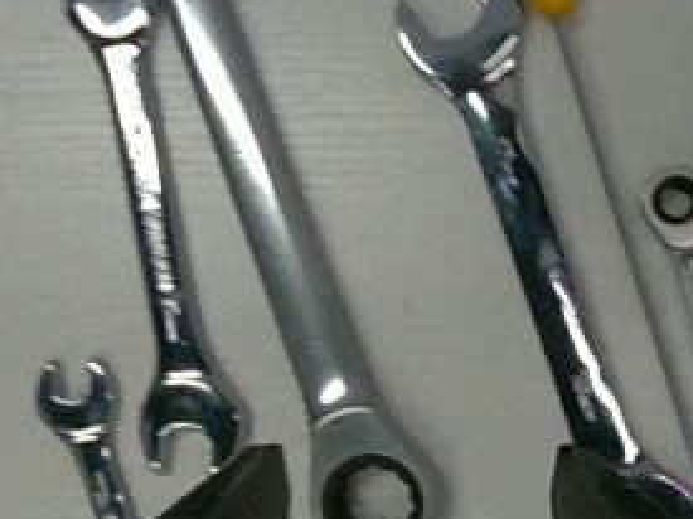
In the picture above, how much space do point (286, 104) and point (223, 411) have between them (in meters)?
0.090

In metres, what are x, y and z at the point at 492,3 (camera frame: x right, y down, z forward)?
(0.040, -0.070, 0.275)

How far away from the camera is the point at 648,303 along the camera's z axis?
0.263 meters

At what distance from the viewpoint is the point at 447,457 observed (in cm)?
27.2

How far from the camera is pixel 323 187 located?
0.285 metres

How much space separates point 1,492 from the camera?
300 mm

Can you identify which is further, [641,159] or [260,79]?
[260,79]

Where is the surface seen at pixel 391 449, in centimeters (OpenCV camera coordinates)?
(1.2, 5.2, 26.8)

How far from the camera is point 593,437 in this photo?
26.2cm

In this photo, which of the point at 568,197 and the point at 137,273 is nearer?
the point at 568,197

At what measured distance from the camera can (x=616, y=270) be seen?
265 mm

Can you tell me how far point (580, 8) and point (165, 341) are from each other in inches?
5.88

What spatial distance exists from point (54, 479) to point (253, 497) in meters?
0.193

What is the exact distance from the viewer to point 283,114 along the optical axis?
0.289m

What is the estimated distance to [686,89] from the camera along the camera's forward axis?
265mm

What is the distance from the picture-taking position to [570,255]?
0.268m

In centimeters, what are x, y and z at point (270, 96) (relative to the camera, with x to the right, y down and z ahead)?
(-2.1, -4.6, 29.0)

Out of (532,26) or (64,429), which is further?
(64,429)

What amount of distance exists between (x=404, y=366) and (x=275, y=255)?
0.048 meters

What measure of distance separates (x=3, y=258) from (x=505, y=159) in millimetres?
152

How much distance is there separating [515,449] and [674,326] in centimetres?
5.4
